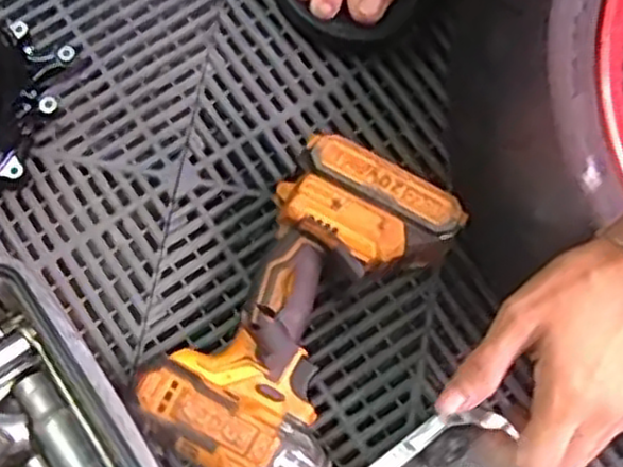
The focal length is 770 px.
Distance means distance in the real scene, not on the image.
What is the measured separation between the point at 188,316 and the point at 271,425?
0.115m

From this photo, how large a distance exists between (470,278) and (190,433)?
0.234 metres

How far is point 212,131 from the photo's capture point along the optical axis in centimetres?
60.1

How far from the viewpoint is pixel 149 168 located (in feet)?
1.908

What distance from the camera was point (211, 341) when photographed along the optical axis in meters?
0.545

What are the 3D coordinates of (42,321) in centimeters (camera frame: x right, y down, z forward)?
(-16.9, 5.4, 46.4)

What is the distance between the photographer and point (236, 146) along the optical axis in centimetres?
59.8

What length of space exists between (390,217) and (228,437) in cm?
17.5

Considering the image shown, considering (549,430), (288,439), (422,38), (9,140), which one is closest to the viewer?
(549,430)

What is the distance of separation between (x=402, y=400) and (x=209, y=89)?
27.6cm

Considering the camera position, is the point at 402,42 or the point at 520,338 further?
the point at 402,42

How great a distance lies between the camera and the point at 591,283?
0.429 m

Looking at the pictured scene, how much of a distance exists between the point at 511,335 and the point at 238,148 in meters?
0.261

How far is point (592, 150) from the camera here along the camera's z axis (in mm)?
500

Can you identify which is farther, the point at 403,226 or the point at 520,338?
the point at 403,226

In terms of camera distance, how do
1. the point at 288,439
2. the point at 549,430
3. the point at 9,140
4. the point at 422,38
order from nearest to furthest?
the point at 549,430 → the point at 288,439 → the point at 9,140 → the point at 422,38

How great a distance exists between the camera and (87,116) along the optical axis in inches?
23.27

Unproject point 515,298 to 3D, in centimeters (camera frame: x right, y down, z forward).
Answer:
(10.7, 3.8, 44.1)

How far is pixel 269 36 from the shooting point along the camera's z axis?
63.5cm

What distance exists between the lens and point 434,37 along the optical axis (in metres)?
0.635

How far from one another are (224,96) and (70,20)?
0.137 m

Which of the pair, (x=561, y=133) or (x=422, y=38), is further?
(x=422, y=38)

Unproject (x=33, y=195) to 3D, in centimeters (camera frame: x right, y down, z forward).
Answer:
(-21.0, -3.0, 56.6)
